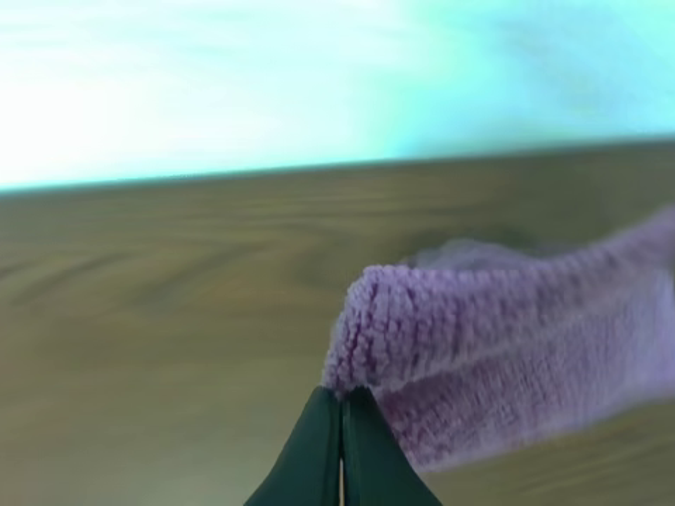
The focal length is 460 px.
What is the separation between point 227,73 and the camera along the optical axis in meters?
0.323

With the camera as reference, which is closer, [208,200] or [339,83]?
[339,83]

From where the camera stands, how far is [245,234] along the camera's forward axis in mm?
386

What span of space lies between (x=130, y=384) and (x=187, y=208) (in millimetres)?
151

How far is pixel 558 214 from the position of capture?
0.369m

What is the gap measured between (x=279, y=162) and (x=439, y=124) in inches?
5.46

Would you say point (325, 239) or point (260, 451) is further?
point (325, 239)

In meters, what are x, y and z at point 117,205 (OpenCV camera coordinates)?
(-0.197, -0.042, 0.405)

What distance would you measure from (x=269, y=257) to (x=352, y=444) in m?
0.314

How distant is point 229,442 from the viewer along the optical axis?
33.1 centimetres

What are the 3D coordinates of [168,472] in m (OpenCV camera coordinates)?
(-0.122, 0.159, 0.327)

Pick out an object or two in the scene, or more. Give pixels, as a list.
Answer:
- cloth [522, 350]

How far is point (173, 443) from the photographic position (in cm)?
33.4

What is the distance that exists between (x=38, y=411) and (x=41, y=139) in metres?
0.216

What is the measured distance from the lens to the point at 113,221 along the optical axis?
40.1 cm

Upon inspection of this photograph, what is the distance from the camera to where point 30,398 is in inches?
13.90

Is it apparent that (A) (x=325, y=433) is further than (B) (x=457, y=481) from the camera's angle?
No

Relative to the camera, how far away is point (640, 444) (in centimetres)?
31.0
